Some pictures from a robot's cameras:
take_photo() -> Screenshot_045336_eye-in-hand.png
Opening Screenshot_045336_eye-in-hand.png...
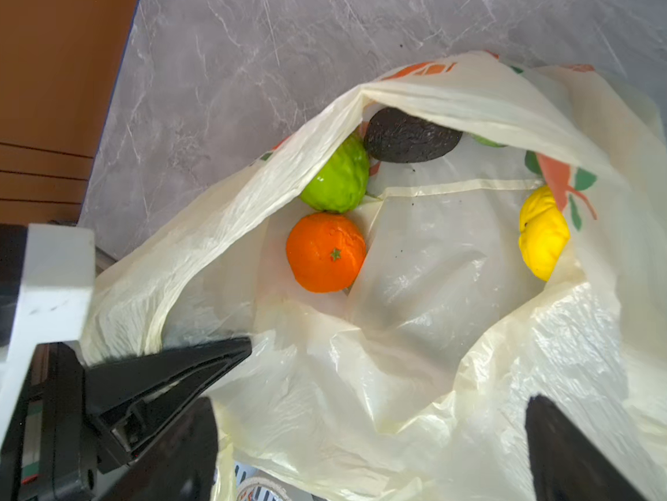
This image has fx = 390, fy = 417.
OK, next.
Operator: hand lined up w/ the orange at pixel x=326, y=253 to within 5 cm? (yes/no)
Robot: No.
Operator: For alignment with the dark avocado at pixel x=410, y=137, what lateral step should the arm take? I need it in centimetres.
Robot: Right by 3 cm.
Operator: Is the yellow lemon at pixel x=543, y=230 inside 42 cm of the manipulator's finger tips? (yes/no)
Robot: Yes.
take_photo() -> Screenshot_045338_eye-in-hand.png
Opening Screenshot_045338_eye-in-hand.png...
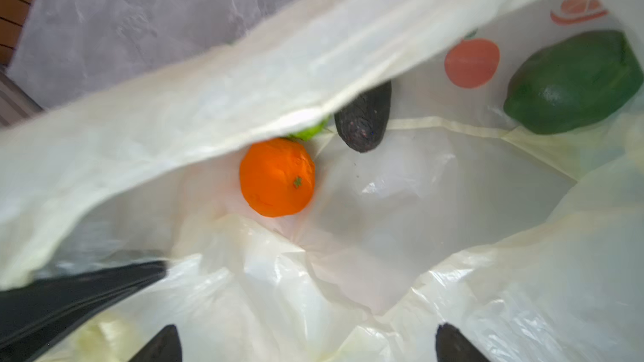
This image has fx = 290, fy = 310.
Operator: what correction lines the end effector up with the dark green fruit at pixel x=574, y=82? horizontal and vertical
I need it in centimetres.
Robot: Right by 18 cm and up by 5 cm.
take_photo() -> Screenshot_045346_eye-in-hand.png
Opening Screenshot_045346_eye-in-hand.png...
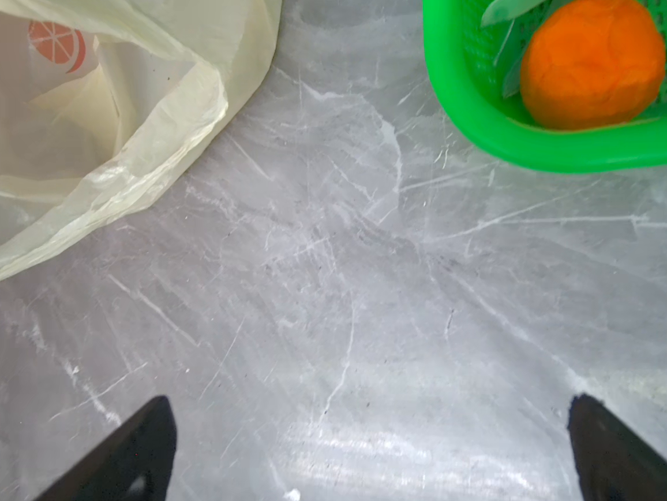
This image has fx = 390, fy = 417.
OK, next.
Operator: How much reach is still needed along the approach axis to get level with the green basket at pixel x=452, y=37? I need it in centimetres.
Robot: 14 cm.
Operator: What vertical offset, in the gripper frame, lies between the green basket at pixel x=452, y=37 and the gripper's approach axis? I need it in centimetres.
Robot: Up by 7 cm.
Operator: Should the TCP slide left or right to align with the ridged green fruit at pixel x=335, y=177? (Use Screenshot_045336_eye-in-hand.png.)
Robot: Left.
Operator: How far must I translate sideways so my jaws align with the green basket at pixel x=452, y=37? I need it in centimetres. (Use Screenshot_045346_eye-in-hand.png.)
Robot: Right by 4 cm.
